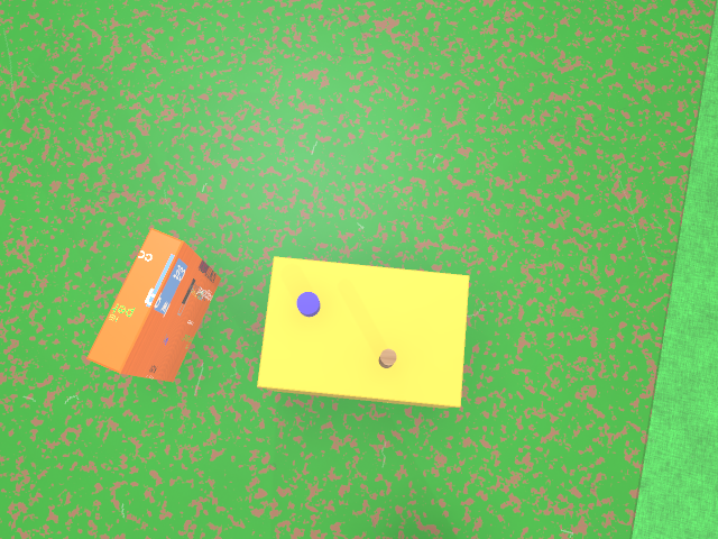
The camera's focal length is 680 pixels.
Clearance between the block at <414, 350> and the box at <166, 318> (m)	0.038
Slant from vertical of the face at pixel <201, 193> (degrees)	90
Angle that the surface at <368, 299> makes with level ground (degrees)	0
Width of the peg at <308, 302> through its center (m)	0.010
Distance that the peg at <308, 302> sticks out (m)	0.009
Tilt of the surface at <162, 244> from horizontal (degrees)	0
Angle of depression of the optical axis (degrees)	78
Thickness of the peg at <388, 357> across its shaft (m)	0.007
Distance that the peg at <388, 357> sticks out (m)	0.020
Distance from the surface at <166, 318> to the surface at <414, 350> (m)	0.118
